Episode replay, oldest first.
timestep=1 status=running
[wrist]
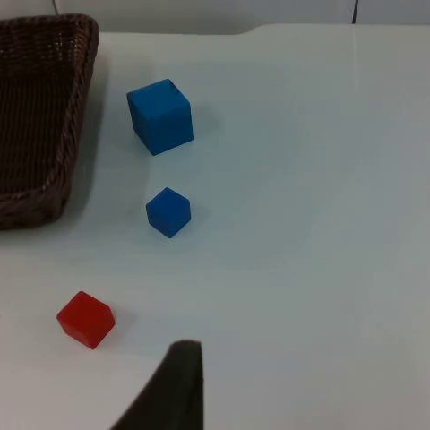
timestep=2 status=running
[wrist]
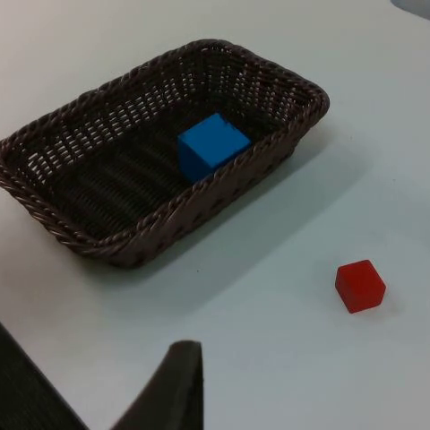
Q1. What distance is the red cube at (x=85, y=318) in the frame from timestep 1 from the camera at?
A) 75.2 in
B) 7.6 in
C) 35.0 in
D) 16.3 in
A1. D)

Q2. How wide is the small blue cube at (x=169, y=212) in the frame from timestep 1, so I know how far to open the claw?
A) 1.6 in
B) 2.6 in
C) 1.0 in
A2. A)

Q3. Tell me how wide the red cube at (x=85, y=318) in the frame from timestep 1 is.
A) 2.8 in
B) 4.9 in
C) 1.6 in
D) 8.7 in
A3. C)

